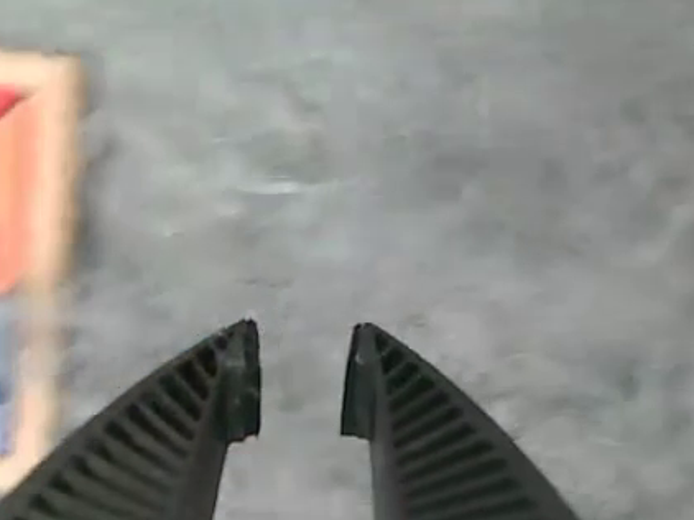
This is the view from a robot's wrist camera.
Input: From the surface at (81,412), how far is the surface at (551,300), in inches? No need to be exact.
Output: 5
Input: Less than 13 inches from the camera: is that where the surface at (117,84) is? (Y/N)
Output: Y
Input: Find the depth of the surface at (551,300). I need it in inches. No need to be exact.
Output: 8
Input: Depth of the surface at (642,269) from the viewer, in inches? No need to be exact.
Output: 8
